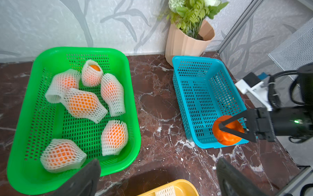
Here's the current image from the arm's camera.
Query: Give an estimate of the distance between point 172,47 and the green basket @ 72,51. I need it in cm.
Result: ~38.3 cm
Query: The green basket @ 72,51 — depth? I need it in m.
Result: ~0.388 m
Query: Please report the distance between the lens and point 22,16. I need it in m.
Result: ~0.369 m
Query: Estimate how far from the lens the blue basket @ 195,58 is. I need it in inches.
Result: ~20.3 in
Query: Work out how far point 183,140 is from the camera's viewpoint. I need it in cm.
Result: ~44.0 cm
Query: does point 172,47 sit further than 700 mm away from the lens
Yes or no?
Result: no
